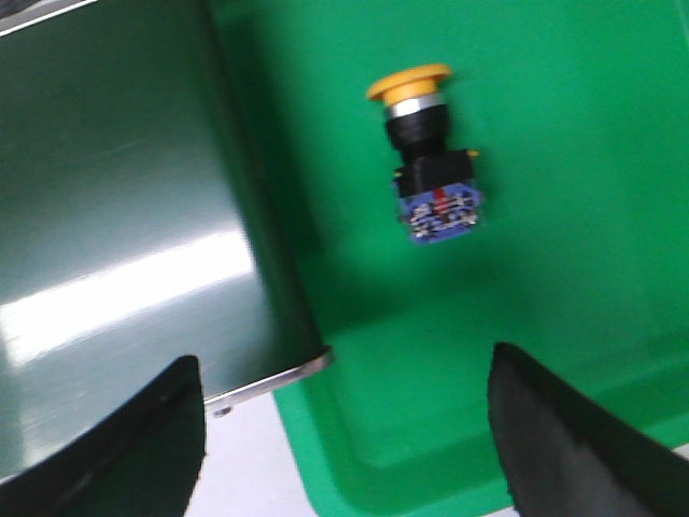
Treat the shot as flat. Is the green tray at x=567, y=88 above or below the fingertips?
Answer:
above
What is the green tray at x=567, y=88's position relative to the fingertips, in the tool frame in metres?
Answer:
0.105 to the right, then 0.051 up, then 0.172 forward
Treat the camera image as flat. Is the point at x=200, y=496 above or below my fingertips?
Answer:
below
